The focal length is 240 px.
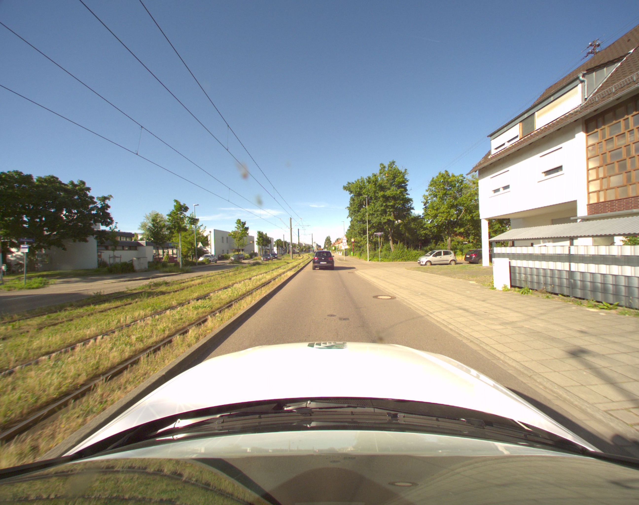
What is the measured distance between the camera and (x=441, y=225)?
31995 mm

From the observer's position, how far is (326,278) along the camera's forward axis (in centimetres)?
1375

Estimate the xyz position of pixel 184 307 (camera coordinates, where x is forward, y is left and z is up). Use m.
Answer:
(6.86, 4.00, -1.59)

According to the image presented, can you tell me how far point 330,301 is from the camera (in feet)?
24.3

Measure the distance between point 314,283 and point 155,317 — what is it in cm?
685

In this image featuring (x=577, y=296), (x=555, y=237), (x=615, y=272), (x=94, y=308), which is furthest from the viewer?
(x=94, y=308)

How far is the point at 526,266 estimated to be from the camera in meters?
7.06

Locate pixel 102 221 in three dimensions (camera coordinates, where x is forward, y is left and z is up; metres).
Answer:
(25.67, 23.81, 3.15)

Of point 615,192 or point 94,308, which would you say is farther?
point 615,192

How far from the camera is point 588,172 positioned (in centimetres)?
1063

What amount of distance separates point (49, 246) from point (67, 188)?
20.9 feet

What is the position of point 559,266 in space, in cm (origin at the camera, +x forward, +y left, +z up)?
(606, -598, -38)

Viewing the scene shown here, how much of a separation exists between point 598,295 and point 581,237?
1318 millimetres

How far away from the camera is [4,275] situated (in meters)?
16.5

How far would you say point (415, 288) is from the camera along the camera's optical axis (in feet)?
30.6

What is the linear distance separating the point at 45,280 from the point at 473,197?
131ft

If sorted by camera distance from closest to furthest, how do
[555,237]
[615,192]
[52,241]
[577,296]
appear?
1. [577,296]
2. [555,237]
3. [615,192]
4. [52,241]

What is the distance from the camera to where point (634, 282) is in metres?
4.63

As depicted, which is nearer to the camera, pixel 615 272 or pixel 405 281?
pixel 615 272

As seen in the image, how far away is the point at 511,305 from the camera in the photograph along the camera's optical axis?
19.1 ft

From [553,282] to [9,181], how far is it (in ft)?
113

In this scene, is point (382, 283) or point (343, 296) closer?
point (343, 296)

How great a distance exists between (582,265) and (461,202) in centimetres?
2682
